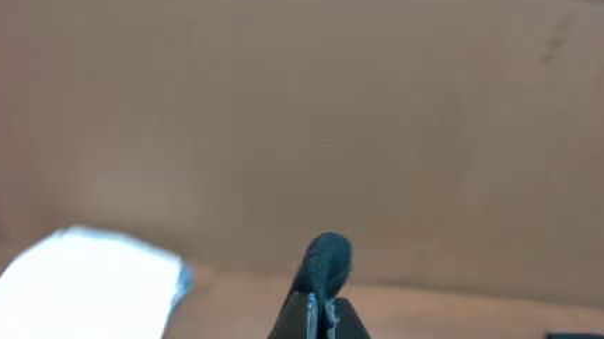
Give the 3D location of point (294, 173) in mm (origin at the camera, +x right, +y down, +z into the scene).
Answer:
(-12, 6, 799)

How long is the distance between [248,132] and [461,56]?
356 millimetres

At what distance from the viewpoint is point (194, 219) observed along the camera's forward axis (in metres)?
0.858

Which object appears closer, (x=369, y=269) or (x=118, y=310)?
(x=118, y=310)

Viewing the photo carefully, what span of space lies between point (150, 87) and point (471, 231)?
0.655 m

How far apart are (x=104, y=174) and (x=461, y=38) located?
0.624 meters

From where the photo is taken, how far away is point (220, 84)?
2.290 feet

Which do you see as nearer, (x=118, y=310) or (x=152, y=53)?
(x=152, y=53)

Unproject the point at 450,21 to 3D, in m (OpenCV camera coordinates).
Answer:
(0.217, -0.216, 0.648)

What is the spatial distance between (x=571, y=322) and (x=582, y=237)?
201 mm

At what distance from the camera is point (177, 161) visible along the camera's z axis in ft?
2.555

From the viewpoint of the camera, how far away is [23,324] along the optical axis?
650 millimetres

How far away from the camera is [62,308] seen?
26.96 inches

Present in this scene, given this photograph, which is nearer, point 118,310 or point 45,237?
point 118,310

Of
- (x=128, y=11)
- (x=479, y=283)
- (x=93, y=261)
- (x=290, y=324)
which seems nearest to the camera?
(x=290, y=324)

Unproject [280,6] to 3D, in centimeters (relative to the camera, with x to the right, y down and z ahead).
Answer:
(-2.9, -22.8, 63.1)

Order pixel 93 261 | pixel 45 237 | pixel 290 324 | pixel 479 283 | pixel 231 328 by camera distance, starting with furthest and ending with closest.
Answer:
pixel 479 283
pixel 45 237
pixel 231 328
pixel 93 261
pixel 290 324

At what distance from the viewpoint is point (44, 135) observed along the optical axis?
0.747 m

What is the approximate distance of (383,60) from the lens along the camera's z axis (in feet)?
2.232

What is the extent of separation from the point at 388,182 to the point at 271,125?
0.240 meters

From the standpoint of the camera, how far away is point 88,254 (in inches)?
30.34

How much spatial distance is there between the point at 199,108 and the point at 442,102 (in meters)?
0.388

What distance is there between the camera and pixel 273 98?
714 millimetres
